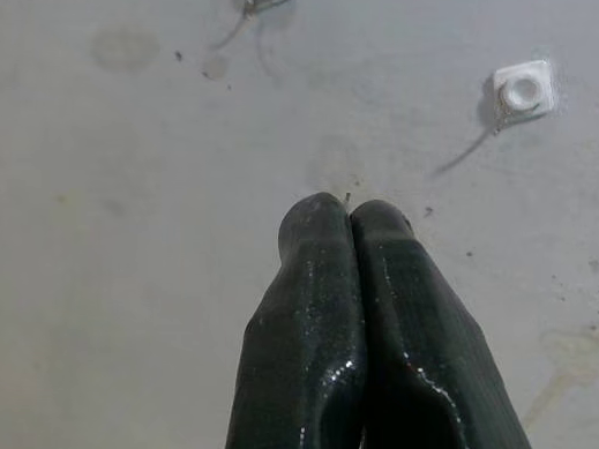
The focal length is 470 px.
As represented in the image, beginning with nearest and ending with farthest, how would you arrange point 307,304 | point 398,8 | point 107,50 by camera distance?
point 307,304 → point 398,8 → point 107,50

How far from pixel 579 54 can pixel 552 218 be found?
137 millimetres

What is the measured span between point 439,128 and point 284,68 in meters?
0.15

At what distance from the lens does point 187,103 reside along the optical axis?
46.9 cm

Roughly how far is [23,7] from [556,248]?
0.59 metres

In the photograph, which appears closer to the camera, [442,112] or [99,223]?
[442,112]

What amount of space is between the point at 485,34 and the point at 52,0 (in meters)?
0.44

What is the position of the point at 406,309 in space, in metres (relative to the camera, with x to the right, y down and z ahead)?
(0.014, 0.011, 0.063)

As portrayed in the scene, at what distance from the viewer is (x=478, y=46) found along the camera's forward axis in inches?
15.15

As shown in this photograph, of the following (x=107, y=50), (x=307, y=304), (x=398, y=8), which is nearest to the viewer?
(x=307, y=304)

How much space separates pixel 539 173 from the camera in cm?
39.2

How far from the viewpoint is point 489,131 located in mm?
396

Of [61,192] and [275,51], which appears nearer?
[275,51]

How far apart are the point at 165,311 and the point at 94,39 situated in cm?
29.9

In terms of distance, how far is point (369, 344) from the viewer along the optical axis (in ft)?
0.21

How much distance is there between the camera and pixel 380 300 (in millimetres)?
65

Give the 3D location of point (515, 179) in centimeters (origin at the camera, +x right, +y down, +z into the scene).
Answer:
(18.8, -3.9, 39.8)

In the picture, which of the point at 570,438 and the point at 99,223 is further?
the point at 99,223

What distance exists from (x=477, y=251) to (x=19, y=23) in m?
0.53

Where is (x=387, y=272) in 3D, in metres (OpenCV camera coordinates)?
(0.013, 0.007, 0.069)

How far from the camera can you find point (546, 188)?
39.3cm

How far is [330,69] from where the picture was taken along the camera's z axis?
42.3 centimetres

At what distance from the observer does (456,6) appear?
0.38m
